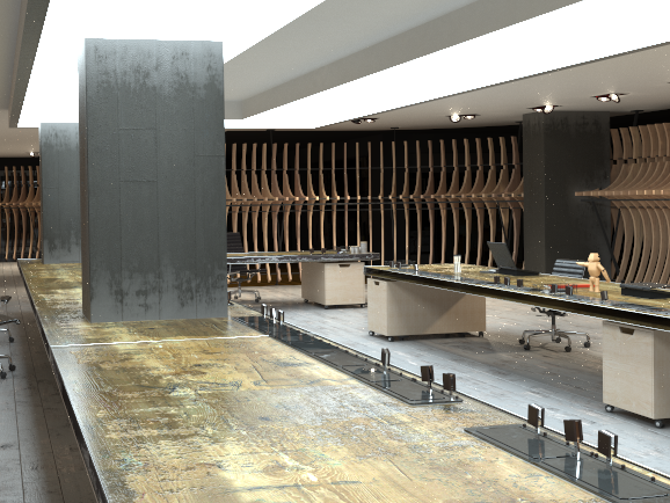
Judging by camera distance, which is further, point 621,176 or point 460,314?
point 621,176

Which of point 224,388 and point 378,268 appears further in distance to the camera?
point 378,268

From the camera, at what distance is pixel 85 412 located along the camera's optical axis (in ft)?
12.0

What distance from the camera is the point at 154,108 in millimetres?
6457

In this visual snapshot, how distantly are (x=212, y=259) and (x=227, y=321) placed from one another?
1.49ft

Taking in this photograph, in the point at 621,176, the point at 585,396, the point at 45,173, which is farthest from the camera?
the point at 621,176

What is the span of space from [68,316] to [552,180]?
10373 mm

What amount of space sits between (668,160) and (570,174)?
4.53 ft

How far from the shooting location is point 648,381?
6823mm

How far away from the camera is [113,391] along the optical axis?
4070 mm

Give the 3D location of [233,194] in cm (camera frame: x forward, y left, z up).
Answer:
(1798, 179, 101)

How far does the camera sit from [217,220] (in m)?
6.62

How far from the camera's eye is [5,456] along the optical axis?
19.7 feet

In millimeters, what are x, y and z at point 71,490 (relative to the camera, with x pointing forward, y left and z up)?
(5297, 1374, -1248)

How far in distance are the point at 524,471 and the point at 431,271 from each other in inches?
302

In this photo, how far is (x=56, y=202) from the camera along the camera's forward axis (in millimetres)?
12773

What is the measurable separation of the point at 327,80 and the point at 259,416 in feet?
21.2

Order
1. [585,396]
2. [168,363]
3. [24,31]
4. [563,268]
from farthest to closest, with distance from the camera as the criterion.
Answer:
1. [563,268]
2. [585,396]
3. [24,31]
4. [168,363]

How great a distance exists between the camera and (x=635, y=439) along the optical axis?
648 centimetres

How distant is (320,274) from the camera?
46.7ft

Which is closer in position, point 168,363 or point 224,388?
point 224,388

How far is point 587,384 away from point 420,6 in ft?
11.2

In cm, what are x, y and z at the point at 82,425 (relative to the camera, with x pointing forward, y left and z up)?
(344, 85, -59)
